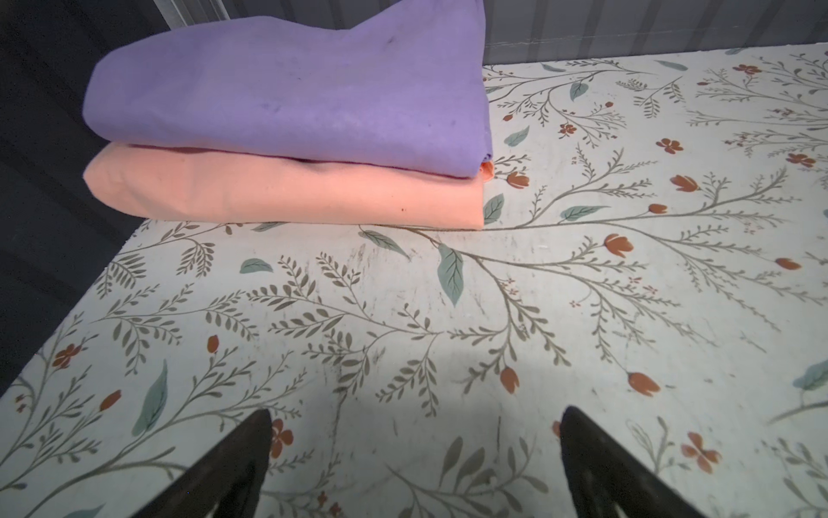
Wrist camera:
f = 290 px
Seen from the gripper's frame, the fingertips reach the purple cloth at (x=263, y=85) by moving 8.7 cm to the left, 9.7 cm up and 13.6 cm forward.
The approach-axis offset between the TCP and the fabric at (x=151, y=182) is 12.8 cm.
The lateral correction needed for the fabric at (x=151, y=182) is to the left.
